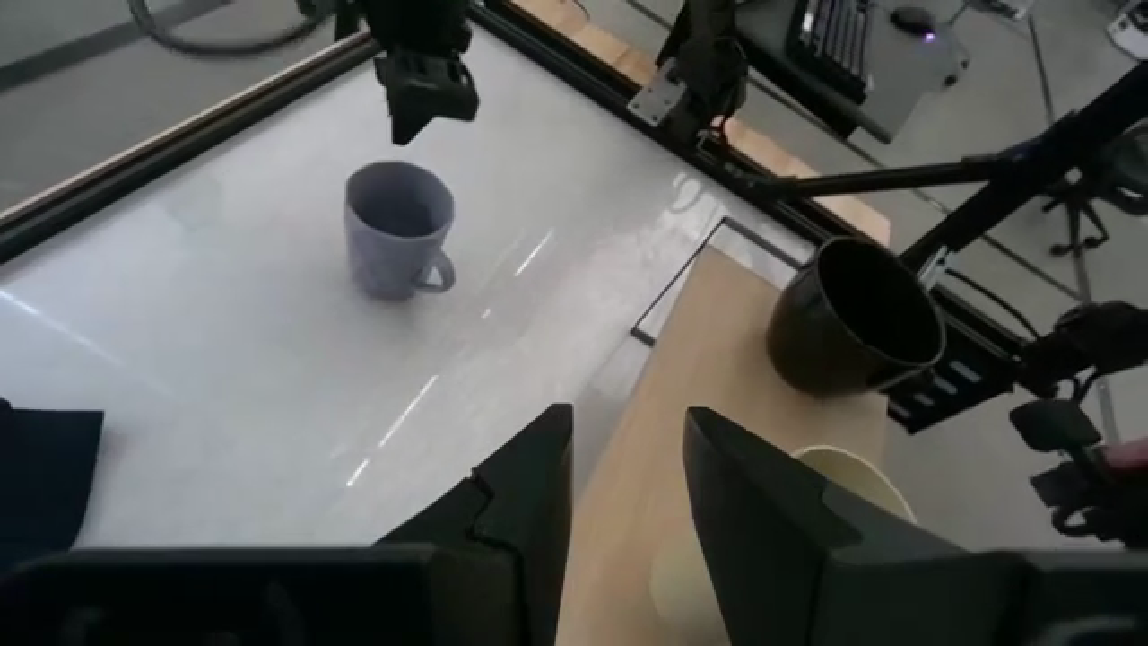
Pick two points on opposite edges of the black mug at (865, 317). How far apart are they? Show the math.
Real size ≈ 12.1 cm
Endpoints: (797, 386), (910, 273)
Size in the image = √((910 − 797)² + (386 − 273)²) = 160 px
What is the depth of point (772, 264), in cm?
77.2
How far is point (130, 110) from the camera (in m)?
1.547
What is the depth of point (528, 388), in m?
0.546
